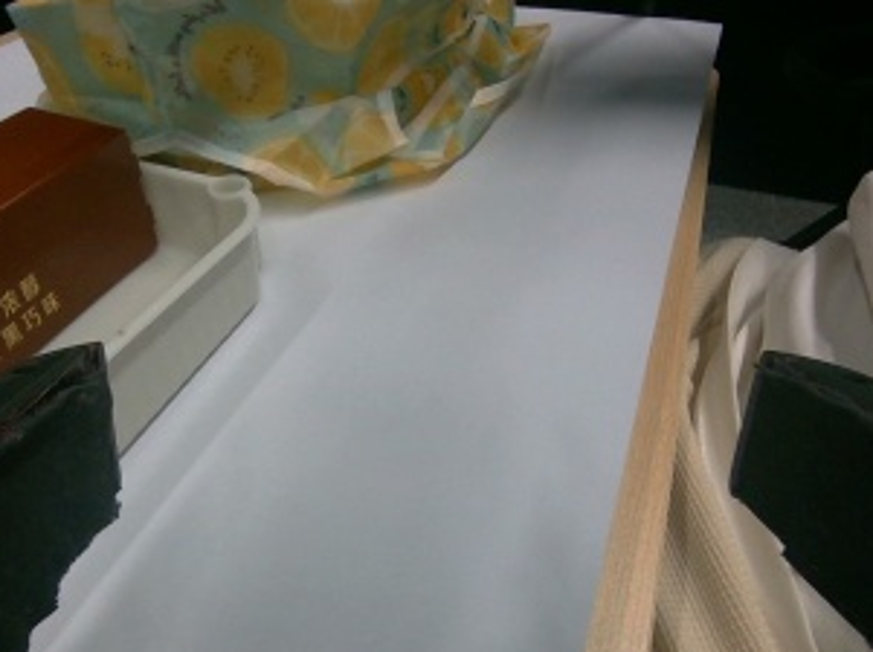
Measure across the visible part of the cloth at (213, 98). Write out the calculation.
Physical span ≈ 22.5 cm
Edges: (50, 98), (503, 98)
Span in pixels = 503 − 50 = 453 px
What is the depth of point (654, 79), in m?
0.39
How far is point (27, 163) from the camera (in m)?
0.21
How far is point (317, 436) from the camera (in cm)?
19.8
